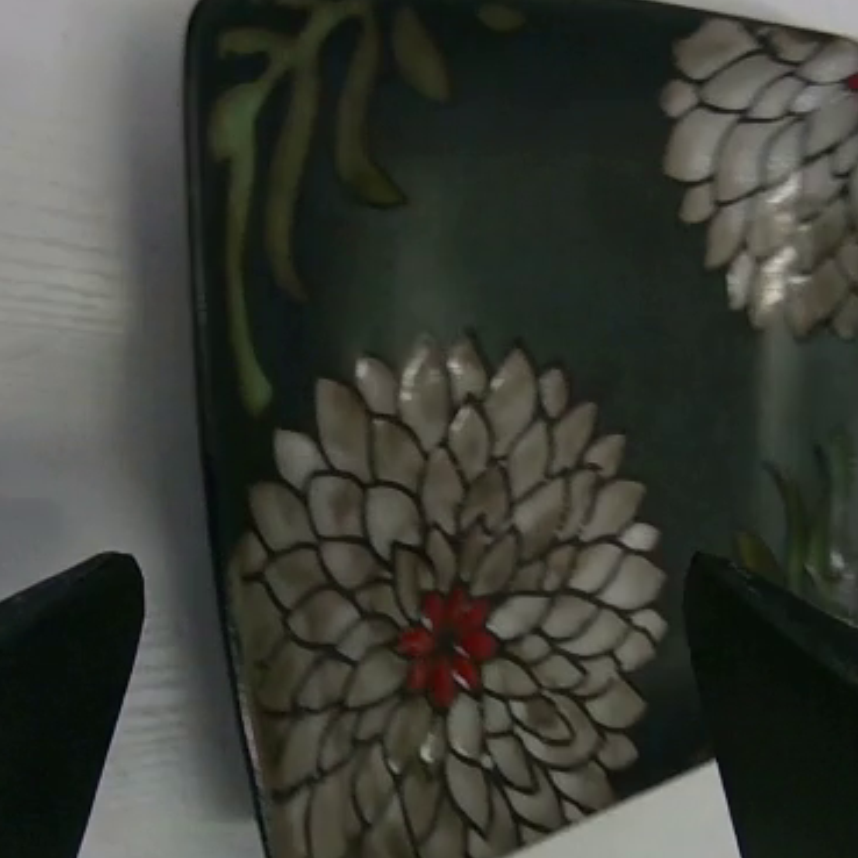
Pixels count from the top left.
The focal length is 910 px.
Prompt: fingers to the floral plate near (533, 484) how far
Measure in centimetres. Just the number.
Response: 7.4

